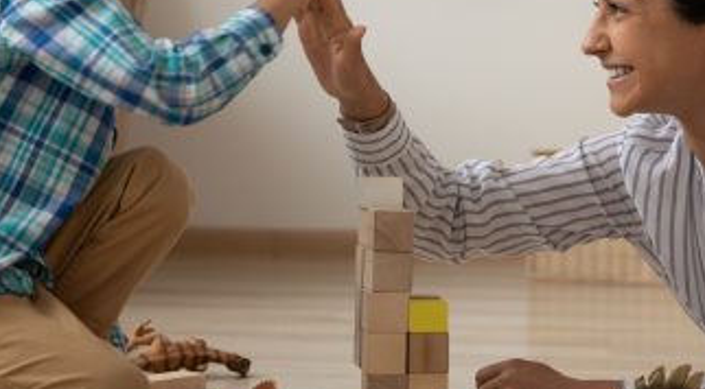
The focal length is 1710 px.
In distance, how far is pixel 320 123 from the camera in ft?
11.3

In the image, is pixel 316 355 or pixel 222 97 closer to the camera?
pixel 222 97

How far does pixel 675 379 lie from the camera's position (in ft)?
4.88

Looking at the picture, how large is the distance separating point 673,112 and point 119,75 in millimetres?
529

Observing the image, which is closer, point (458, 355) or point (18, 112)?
point (18, 112)

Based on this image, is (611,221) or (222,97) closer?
(222,97)

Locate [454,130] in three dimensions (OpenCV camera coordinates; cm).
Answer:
(20, -13, 342)

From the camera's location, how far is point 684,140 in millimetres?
1676

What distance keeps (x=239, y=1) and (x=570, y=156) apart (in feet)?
5.71

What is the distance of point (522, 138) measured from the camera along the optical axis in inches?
134

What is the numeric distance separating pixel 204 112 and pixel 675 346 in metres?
1.03

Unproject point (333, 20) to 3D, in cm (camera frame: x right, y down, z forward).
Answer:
(-2, -16, 162)

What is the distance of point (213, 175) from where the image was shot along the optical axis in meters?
3.47

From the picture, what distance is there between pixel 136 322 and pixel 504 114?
4.07 ft

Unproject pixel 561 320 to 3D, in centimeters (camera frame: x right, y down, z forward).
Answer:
(31, 18, 252)

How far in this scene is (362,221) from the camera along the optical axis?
156 centimetres

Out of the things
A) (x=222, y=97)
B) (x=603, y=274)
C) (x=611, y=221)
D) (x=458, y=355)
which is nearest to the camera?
(x=222, y=97)

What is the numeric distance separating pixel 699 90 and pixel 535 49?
5.95 ft

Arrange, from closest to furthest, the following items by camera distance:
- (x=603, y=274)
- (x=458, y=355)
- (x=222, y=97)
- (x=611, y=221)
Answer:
(x=222, y=97), (x=611, y=221), (x=458, y=355), (x=603, y=274)

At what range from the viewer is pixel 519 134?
134 inches

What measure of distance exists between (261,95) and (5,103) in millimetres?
1947

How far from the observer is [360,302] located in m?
1.57

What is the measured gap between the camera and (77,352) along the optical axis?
4.75 ft
